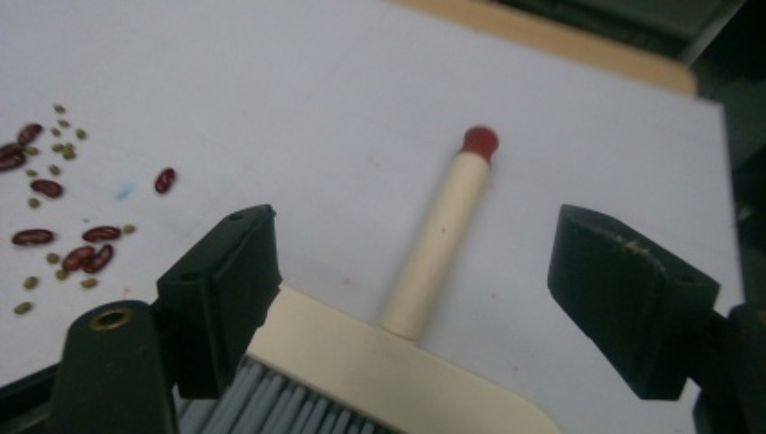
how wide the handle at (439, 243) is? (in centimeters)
about 2.2 centimeters
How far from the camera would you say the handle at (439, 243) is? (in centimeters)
about 20.4 centimeters
